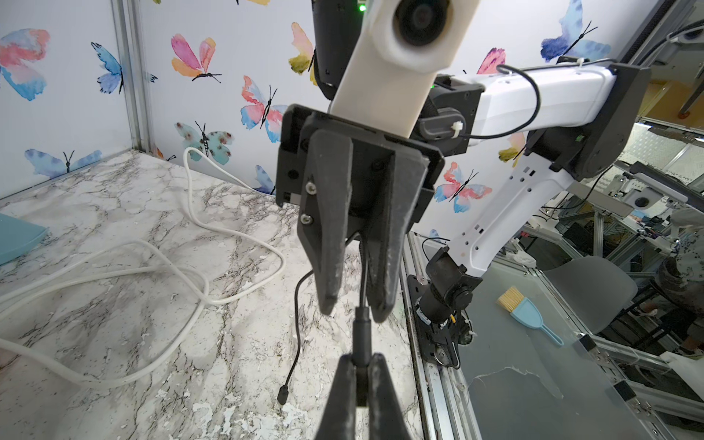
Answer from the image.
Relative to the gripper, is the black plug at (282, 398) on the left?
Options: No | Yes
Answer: Yes
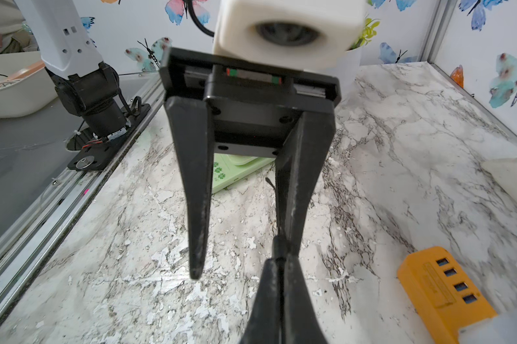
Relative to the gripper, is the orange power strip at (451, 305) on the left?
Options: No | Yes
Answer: No
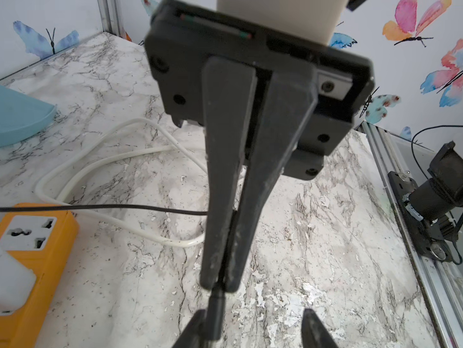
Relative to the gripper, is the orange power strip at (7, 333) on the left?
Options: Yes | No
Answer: Yes
